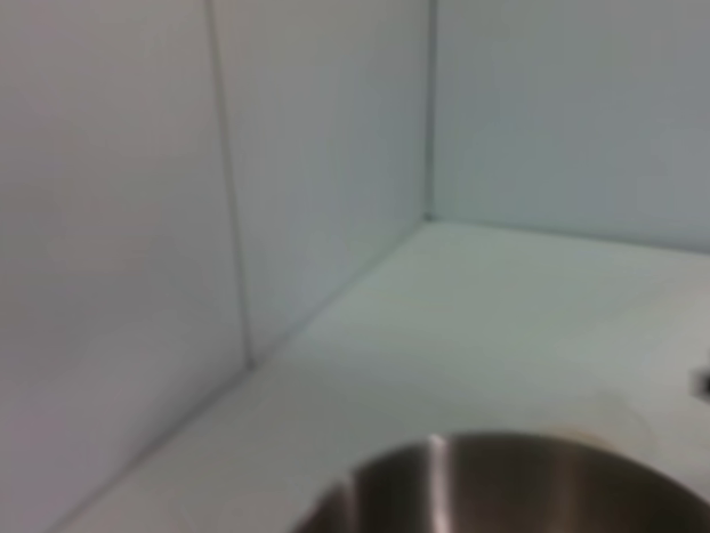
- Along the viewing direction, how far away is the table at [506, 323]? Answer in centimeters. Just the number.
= 66.7
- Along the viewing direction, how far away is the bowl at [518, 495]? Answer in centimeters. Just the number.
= 39.9
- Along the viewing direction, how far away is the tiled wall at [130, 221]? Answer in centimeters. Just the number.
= 47.0
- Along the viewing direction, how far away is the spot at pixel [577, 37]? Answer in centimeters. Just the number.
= 75.9
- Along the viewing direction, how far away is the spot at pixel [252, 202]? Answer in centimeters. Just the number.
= 58.6
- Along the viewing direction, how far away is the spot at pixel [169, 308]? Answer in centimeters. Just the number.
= 52.0
